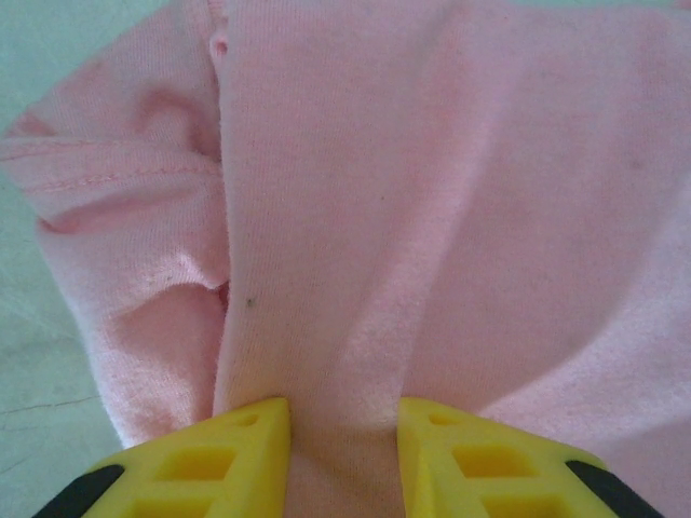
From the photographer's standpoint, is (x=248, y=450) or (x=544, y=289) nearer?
(x=248, y=450)

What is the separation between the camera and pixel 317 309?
9.0 cm

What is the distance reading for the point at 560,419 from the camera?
0.316 ft

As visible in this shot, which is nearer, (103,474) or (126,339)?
(103,474)

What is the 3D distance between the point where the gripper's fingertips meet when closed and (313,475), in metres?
0.014

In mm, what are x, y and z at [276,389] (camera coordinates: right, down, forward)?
(-13, 27, 89)

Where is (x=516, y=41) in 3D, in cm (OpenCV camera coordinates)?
(4.2, -5.1, 9.8)

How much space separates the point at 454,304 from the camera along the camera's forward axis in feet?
0.312

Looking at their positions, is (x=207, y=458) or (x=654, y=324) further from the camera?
(x=654, y=324)

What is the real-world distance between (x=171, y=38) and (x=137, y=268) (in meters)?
0.051

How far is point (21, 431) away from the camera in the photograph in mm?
88

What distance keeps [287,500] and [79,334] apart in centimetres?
5.9

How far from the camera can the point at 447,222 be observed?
0.096 m

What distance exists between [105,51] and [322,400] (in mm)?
90

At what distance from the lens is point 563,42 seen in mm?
100

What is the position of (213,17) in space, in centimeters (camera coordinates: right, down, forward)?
(-2.8, -5.3, 9.2)

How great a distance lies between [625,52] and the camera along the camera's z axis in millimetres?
101

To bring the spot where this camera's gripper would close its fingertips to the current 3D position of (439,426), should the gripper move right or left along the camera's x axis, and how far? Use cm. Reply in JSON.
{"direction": "right", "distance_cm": 1.7}

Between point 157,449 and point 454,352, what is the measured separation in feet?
0.201

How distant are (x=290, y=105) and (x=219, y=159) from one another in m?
0.020

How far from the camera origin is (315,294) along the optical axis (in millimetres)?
90

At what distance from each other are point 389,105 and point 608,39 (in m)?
0.057

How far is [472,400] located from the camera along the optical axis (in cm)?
9.4

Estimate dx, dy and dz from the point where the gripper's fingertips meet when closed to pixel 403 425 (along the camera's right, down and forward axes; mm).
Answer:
(12, -1, -7)
